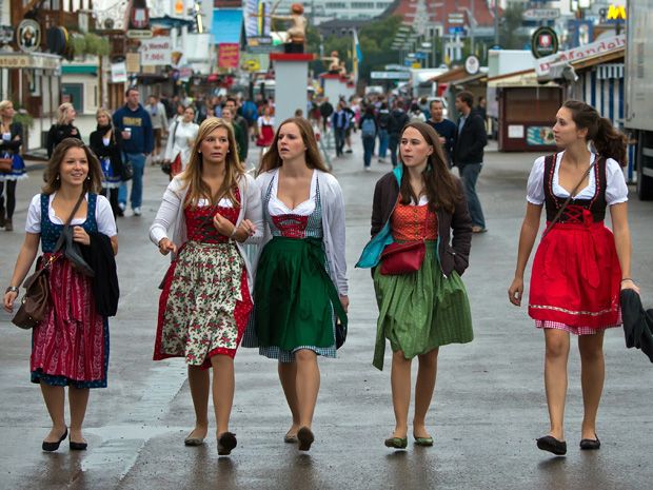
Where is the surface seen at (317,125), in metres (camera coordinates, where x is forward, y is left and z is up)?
(51.88, 0.31, 4.10)

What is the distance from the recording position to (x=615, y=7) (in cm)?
5225

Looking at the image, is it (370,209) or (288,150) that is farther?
(370,209)

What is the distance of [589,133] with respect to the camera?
7.16m

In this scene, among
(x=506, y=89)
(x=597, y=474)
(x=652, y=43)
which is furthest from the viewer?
(x=506, y=89)

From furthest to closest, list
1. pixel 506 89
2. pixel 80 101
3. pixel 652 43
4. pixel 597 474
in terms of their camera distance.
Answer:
pixel 80 101, pixel 506 89, pixel 652 43, pixel 597 474

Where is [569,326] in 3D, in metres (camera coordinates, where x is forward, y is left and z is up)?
(7.04, -1.13, -0.38)

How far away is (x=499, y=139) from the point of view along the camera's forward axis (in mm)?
43938

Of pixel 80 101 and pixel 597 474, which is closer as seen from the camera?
pixel 597 474

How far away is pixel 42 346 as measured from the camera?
23.3 ft

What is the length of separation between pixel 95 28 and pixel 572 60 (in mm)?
25453

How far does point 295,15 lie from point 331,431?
27.1 metres

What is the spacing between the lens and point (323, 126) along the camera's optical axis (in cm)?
5575

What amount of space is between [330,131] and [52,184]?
51.4 meters

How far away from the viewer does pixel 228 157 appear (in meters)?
7.35

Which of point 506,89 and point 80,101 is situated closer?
point 506,89

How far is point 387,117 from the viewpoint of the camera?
1422 inches

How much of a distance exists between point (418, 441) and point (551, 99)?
3720cm

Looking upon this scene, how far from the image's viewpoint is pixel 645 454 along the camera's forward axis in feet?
22.9

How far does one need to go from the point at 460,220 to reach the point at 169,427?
184 cm

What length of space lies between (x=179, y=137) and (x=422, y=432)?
44.4 ft

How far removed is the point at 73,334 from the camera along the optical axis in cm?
711

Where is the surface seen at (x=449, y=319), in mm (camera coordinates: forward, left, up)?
(7277, -593, -361)
